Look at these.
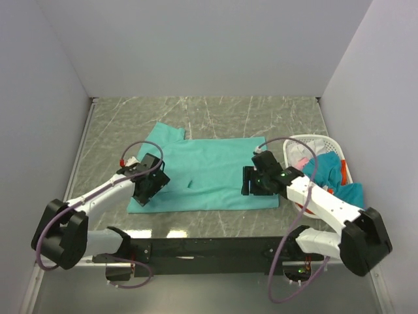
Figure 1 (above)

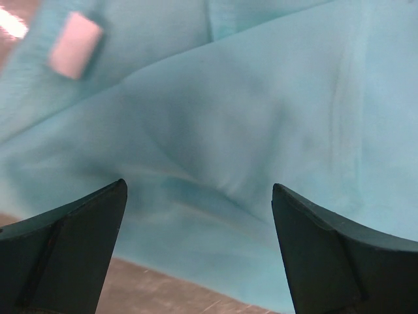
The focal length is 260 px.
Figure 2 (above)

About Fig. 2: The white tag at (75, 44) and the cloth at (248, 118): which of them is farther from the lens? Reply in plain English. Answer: The farther one is the cloth.
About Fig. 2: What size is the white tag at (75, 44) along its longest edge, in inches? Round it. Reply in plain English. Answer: Approximately 1 inch.
